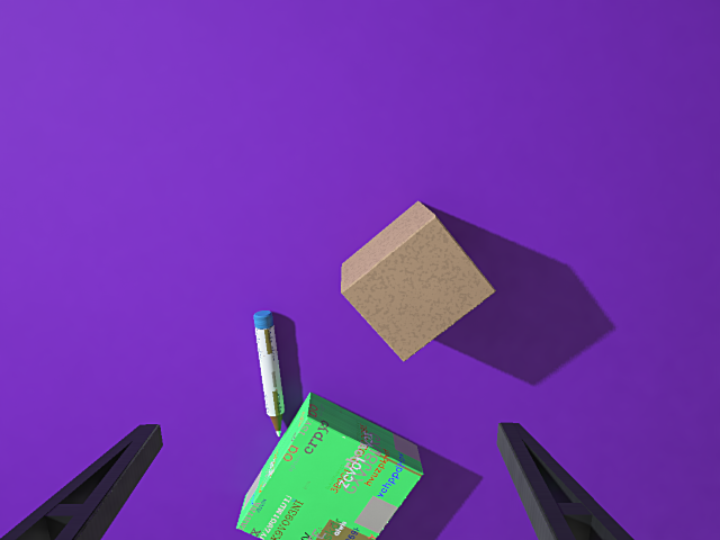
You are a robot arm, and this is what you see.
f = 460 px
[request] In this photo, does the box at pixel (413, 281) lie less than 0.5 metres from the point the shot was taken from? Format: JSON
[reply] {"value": true}
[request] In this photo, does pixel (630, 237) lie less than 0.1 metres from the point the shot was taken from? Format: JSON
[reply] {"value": false}
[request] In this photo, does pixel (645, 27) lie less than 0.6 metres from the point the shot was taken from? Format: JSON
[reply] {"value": true}
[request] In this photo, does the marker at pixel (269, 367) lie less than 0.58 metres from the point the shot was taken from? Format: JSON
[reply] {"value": true}
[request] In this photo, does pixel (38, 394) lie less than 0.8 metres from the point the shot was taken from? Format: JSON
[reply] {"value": true}
